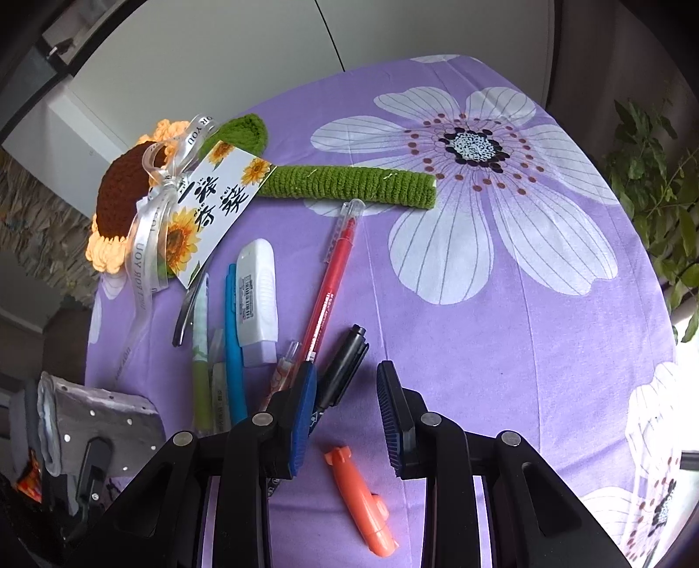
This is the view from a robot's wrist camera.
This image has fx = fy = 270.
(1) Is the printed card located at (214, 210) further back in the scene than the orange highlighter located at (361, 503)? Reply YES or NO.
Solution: YES
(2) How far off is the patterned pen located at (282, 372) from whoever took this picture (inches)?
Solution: 5.5
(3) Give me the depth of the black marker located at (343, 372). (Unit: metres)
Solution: 0.130
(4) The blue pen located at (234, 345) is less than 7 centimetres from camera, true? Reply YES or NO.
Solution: NO
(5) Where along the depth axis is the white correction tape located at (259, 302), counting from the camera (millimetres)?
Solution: 147
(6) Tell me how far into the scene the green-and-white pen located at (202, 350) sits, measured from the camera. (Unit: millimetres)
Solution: 150
